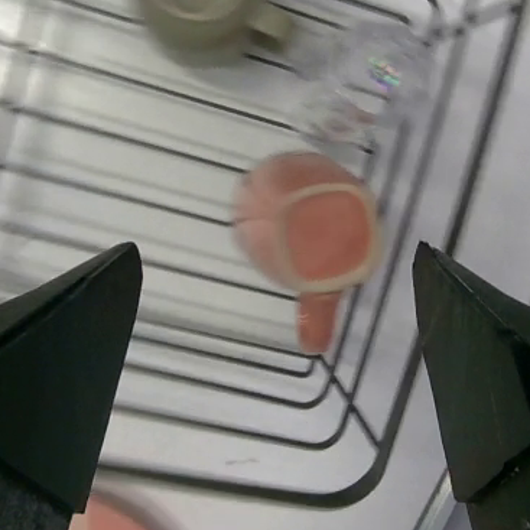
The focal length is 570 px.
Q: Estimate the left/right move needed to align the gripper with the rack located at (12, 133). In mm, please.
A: About 150 mm to the left, I think.
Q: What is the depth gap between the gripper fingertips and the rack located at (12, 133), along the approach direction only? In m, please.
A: I'd say 0.138 m.
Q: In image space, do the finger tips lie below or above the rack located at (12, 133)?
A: In the 2D image, the finger tips are below the rack located at (12, 133).
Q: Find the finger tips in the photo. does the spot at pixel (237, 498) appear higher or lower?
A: The spot at pixel (237, 498) is lower in the photo.
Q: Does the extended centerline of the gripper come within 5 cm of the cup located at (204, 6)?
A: Yes.
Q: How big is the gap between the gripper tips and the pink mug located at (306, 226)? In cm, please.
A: About 7.4 cm.
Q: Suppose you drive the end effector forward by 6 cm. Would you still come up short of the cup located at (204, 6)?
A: Yes.
